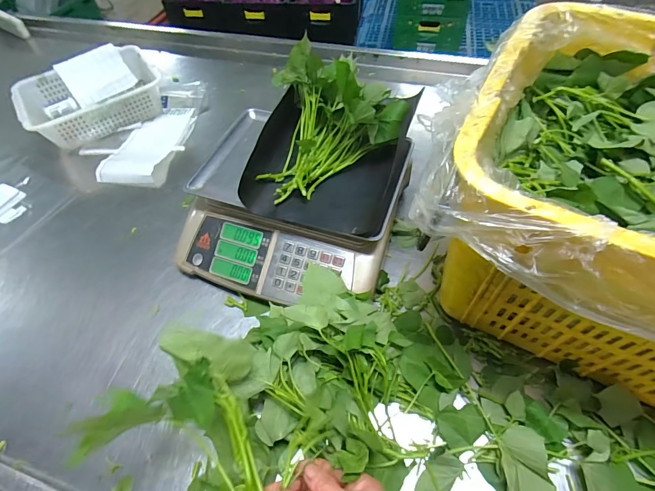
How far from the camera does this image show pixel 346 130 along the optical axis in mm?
588

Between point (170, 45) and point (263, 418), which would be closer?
point (263, 418)

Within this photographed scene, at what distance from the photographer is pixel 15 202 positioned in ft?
2.491

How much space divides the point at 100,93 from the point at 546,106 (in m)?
1.002

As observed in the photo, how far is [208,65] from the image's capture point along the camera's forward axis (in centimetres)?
103.4

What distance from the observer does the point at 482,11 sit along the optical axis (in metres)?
2.234

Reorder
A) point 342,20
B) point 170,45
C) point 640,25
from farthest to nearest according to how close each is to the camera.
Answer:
point 342,20, point 170,45, point 640,25

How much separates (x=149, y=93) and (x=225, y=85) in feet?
0.667

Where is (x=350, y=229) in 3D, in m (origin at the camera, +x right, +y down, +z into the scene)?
(0.034, -0.024, 0.525)

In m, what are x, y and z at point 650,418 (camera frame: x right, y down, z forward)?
(0.397, 0.212, 0.440)

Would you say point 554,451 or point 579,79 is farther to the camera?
point 579,79

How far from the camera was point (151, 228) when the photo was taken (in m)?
0.692

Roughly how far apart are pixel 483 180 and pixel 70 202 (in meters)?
0.827

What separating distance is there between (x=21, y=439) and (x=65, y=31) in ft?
4.763

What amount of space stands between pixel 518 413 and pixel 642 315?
22.2 cm

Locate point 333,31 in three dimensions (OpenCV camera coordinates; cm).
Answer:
(3.4, -124.0, 207.8)

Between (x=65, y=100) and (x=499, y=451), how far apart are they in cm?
115.2

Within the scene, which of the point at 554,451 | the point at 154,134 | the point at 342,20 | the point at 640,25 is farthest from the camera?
the point at 342,20

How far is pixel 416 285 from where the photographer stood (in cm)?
58.8

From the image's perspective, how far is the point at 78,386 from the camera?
1.726ft

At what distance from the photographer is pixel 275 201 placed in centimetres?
55.4

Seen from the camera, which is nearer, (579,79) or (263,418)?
(263,418)

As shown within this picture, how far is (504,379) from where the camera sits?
0.489 m
